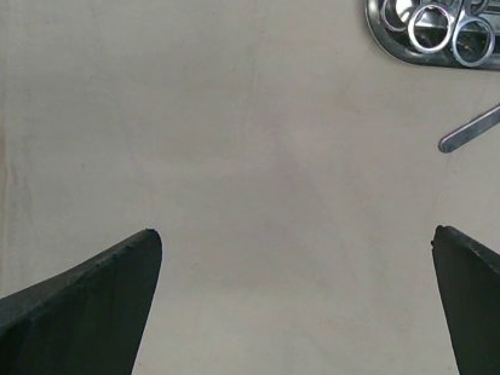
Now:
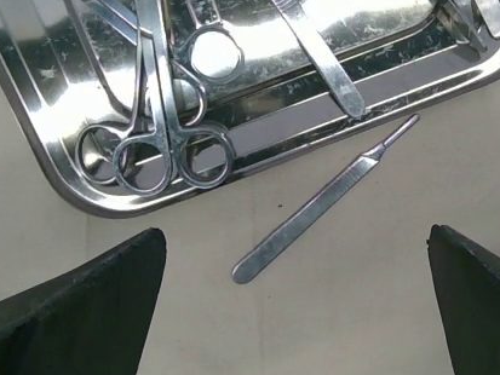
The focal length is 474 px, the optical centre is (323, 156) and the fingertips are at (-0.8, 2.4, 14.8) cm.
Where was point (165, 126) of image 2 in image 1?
[460, 5]
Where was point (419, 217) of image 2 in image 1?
out of view
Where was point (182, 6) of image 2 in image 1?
out of view
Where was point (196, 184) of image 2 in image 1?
[459, 59]
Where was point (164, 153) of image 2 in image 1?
[450, 25]
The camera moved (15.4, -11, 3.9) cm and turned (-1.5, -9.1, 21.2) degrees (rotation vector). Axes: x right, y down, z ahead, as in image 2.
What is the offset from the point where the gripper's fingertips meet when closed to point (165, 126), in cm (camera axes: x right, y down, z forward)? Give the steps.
Match in image 1: (460, 5)
Lens distortion: small
Without the rotation = (460, 5) rotated by (1.5, 9.1, -21.2) degrees = (474, -73)
Shift in x = 474 - 165 = 309 px
Pixels from centre = 474 - 323 = 151 px
Depth = (focal length · move right - pixels from centre · move ahead) / shift = (474 · 15.4 - 151 · 3.9) / 309 = (7299.6 - 588.9) / 309 = 6710.7 / 309 = 21.7 cm
Right of the camera = (x - centre x) · depth / focal length = (165 - 323) · 21.7 / 474 = -7.2 cm
Down from the camera = (y - centre y) · depth / focal length = (126 - 156) · 21.7 / 474 = -1.4 cm
From the fingertips = (right, down, depth) - fingertips = (-7.2, -1.4, 21.7) - (-0.8, 2.4, 14.8) = (-6.4, -3.8, 6.9) cm
Is that point where the fingertips would close? no
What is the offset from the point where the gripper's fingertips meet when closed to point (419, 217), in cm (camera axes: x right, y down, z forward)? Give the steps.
Match in image 1: out of view, so can't triangulate
Depth by eye ≈ 25.0 cm
Right of the camera = (x - centre x) · depth / focal length = (419 - 323) · 25.0 / 474 = 5.1 cm
Down from the camera = (y - centre y) · depth / focal length = (217 - 156) · 25.0 / 474 = 3.2 cm
From the fingertips = (right, down, depth) - fingertips = (5.1, 3.2, 25.0) - (-0.8, 2.4, 14.8) = (5.9, 0.8, 10.2) cm
Is that point where the fingertips would close? no
